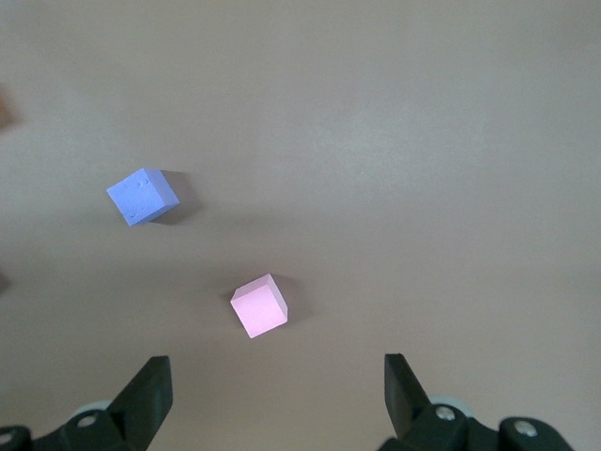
Question: In the camera view, is neither 'the gripper is right of the light blue block near (143, 196)' nor 'the light blue block near (143, 196) is left of the gripper' false?
Answer: yes

Question: To keep clear of the light blue block near (143, 196), should the operator jog the gripper to the right or left, as seen in the camera image?
Answer: right

Question: Turned upside down, would this picture show the placed pink block near (259, 305) on the gripper's left?
Answer: no

